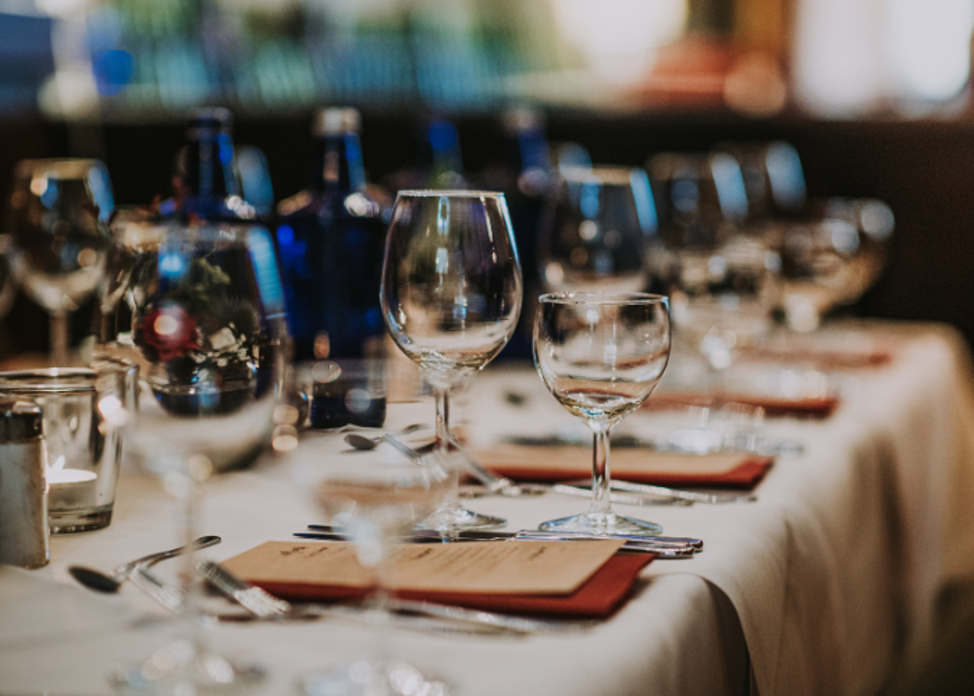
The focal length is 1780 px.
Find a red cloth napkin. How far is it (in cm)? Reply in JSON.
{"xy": [553, 606], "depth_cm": 81.7}
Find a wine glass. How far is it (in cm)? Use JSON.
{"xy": [198, 396], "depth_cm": 82.4}
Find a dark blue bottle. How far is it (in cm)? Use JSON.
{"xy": [336, 270], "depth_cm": 131.1}
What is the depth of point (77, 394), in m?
0.94
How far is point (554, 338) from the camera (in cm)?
96.4
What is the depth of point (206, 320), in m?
0.89
